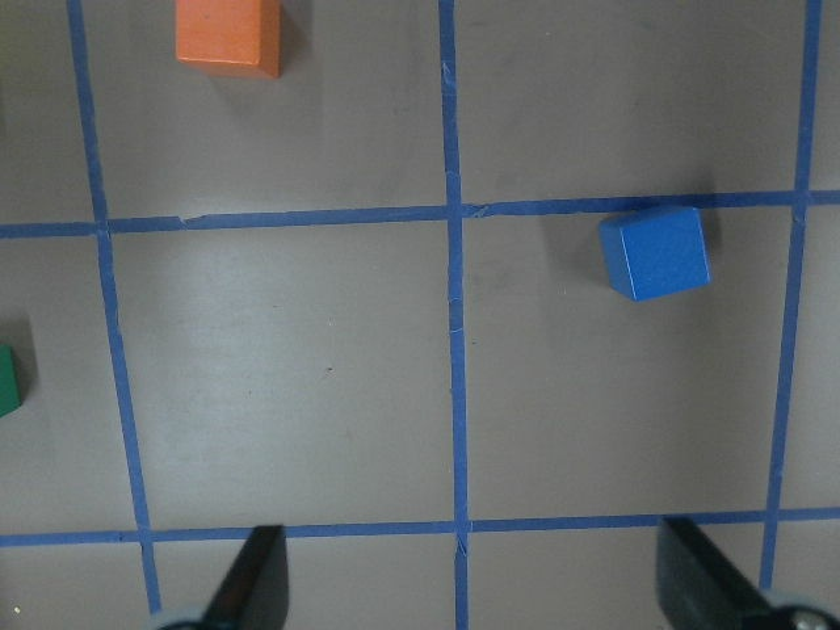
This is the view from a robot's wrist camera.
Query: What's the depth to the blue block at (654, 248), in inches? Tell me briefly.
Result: Looking through the camera, the blue block at (654, 248) is about 14.6 inches away.
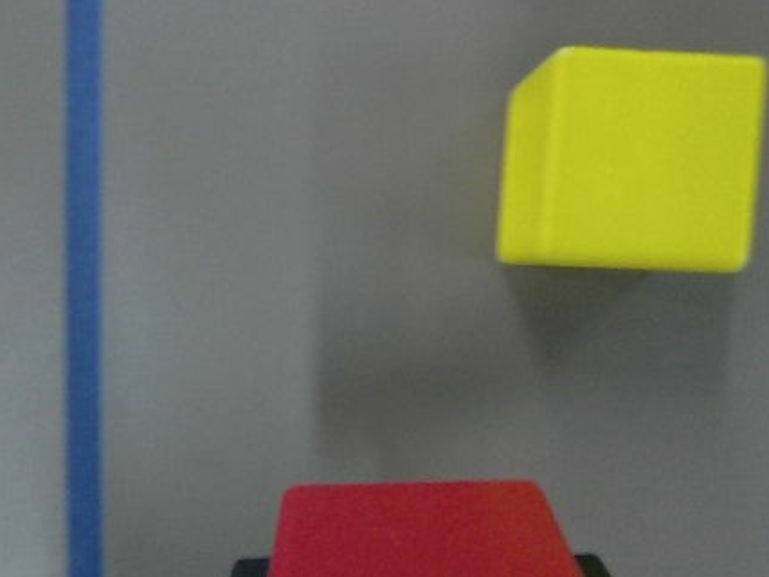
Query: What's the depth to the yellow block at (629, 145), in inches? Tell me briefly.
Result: Looking through the camera, the yellow block at (629, 145) is about 7.5 inches away.
